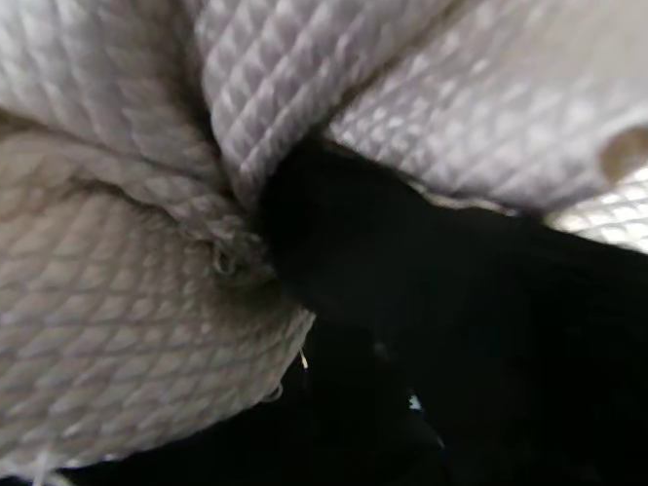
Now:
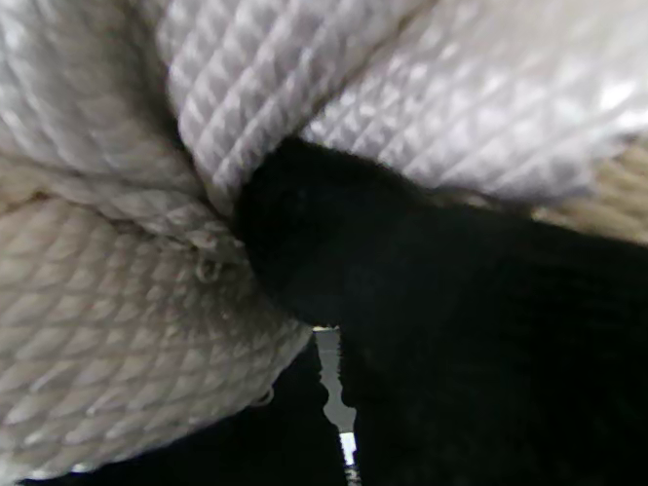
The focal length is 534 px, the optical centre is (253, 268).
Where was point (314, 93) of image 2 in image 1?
moved
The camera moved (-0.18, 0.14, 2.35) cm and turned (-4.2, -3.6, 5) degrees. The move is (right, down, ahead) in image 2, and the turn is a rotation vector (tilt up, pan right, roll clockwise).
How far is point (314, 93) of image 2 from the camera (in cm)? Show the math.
Match in image 1: it moved, so can't triangulate
Depth ≈ 7.3 cm
